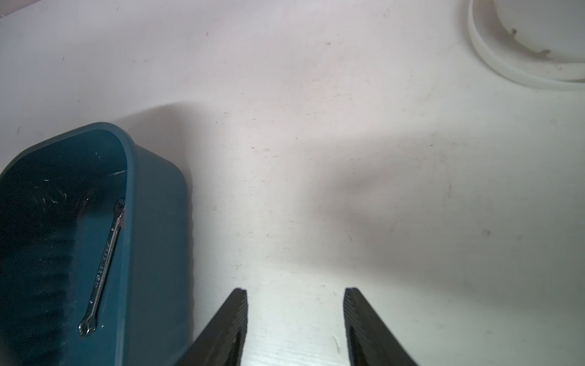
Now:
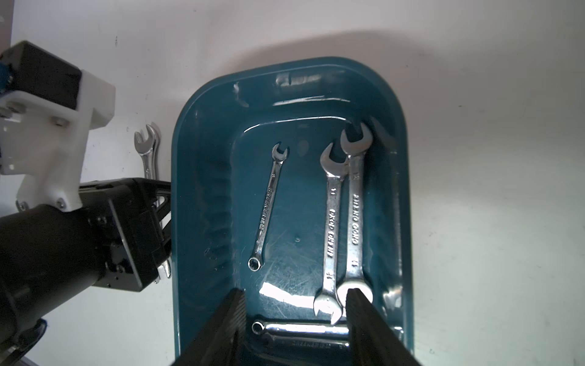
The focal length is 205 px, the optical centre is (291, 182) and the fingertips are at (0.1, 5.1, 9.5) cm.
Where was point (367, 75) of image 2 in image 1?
[116, 132]
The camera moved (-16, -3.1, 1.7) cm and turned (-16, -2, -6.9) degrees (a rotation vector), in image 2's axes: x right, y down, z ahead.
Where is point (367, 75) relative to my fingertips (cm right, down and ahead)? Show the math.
Match in image 1: (116, 132)
Lens distortion: small
Without the rotation = (116, 132) rotated by (16, 2, 6.9) degrees = (118, 44)
Parallax in x = 118 - 367 = -249 px
Pixels from centre = 118 - 291 = -173 px
Depth = (focal length * move right - pixels from centre * move ahead) / parallax = (205 * (-16) - (-173) * 1.7) / (-249) = (-3280 - (-294.1)) / (-249) = -2985.9 / (-249) = 12.0 cm
Right of the camera ≈ 4.5 cm
Down from the camera ≈ -5.8 cm
Offset = (right, down, depth) - fingertips = (4.5, -5.8, 12.0) - (0.1, 5.1, 9.5) = (4.4, -10.9, 2.5) cm
Would closing now pinch that exact spot? no
